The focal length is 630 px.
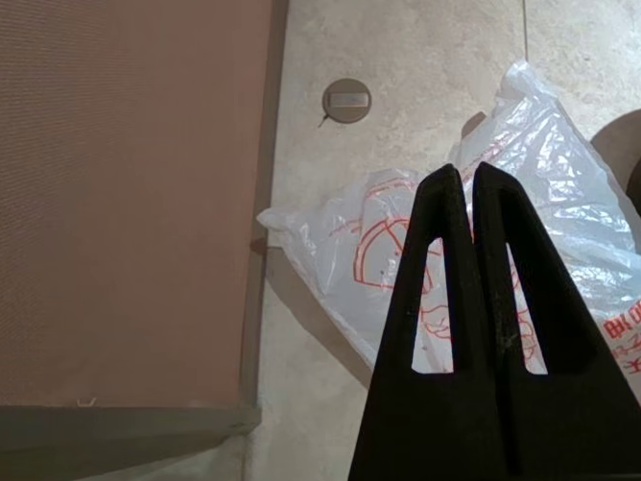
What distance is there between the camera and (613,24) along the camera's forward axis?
0.75 metres

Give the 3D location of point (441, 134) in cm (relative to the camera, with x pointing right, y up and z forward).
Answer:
(14.2, 12.4, 72.6)

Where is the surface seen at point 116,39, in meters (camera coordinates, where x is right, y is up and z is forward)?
(-0.113, 0.113, 0.366)

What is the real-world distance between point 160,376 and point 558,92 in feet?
1.82

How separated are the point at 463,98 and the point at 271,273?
1.008ft

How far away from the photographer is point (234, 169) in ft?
1.90

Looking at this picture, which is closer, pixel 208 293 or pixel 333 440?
pixel 208 293

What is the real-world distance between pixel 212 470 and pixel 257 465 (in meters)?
0.04

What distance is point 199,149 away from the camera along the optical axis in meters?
0.49

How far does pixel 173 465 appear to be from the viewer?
663 mm

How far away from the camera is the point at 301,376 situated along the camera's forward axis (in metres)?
0.65

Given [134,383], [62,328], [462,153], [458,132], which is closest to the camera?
[62,328]

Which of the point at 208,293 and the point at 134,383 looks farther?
the point at 208,293

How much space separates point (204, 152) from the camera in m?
0.50

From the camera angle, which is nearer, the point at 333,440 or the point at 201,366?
the point at 201,366

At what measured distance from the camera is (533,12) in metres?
0.76

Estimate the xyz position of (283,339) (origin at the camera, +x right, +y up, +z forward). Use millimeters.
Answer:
(-37, -102, 669)

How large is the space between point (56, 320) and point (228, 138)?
0.27 meters

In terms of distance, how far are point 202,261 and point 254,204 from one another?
0.15 meters

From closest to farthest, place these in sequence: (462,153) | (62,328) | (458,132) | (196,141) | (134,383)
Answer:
(62,328)
(134,383)
(196,141)
(462,153)
(458,132)

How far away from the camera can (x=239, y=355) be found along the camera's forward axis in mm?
602

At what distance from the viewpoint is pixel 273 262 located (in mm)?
682

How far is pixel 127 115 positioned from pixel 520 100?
366 millimetres
